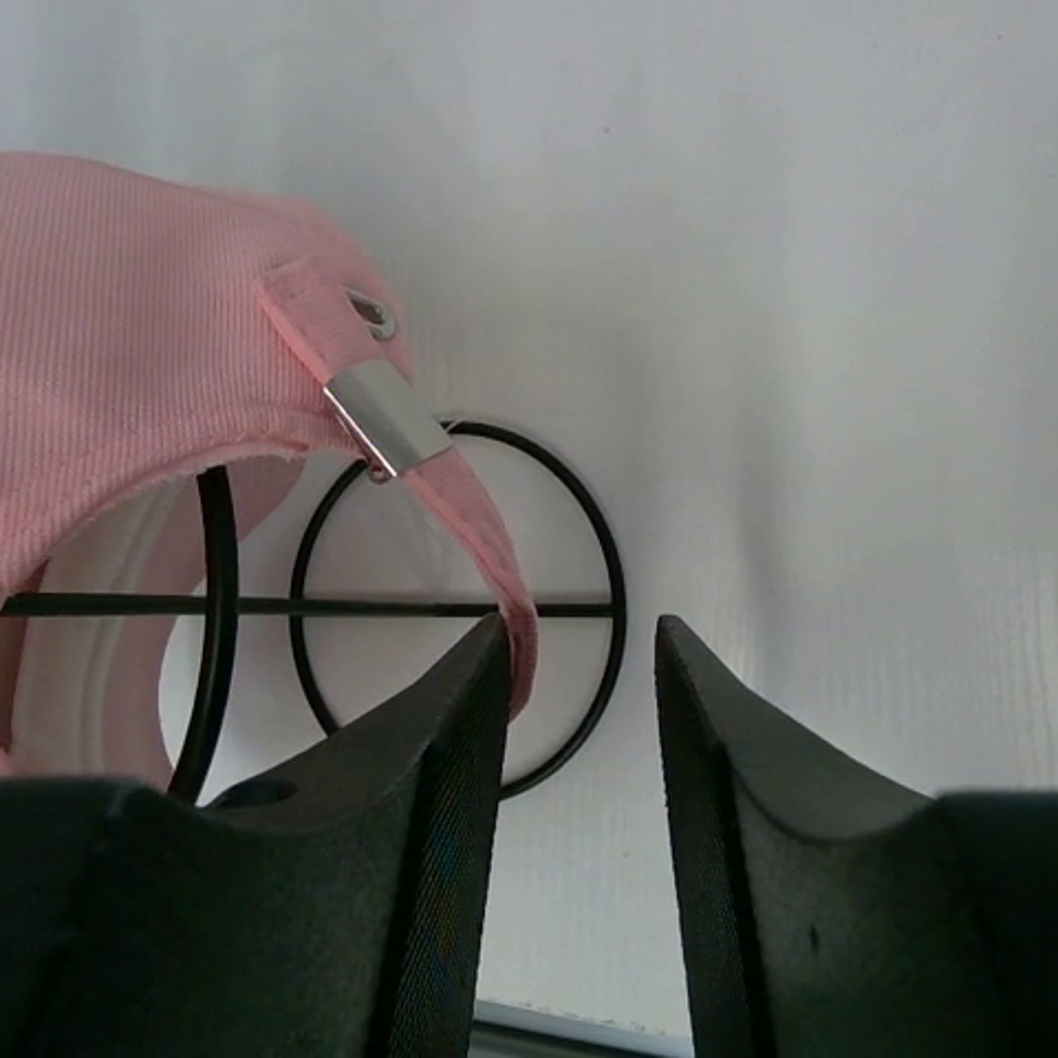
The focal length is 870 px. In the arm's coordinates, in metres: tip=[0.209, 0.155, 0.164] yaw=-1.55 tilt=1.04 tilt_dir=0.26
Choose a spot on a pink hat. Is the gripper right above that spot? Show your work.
Pink hat: pixel (76, 375)
Spot straight below the gripper: (751, 617)
Gap right in the image ≈ -0.062 m
Gap up in the image ≈ 0.038 m
Image right, in the arm's axes = (cos(yaw), sin(yaw)) = (cos(-1.55), sin(-1.55)) = (0.021, -1.000)
Image up, in the arm's axes = (-sin(yaw), cos(yaw)) = (1.000, 0.021)
Move = gap right × image right + gap up × image up = -0.062 × (0.021, -1.000) + 0.038 × (1.000, 0.021) = (0.037, 0.063) m
New position = tip + move = (0.209, 0.155) + (0.037, 0.063) = (0.246, 0.218) m
Distance to move = √(0.037² + 0.063²) = 0.073 m
Lined up (within 0.02 m)? 0.073 ≥ 0.02, so no
